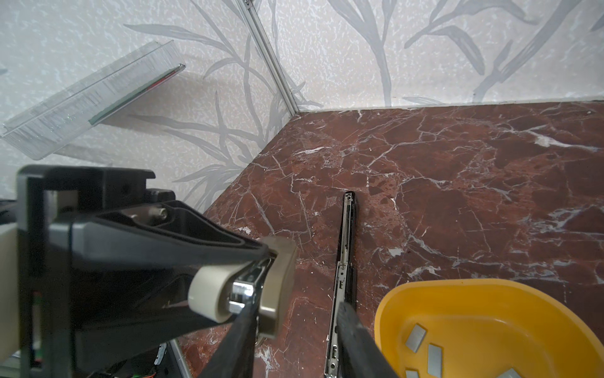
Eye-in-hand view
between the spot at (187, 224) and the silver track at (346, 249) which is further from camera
Farther: the silver track at (346, 249)
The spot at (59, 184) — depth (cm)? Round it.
9 centimeters from the camera.
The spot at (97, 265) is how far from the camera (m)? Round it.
That's 0.09 meters.
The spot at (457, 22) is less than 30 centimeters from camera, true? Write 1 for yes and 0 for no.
0
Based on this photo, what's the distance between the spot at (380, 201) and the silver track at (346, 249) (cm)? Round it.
12 centimeters
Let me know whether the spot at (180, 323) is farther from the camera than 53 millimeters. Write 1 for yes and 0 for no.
1
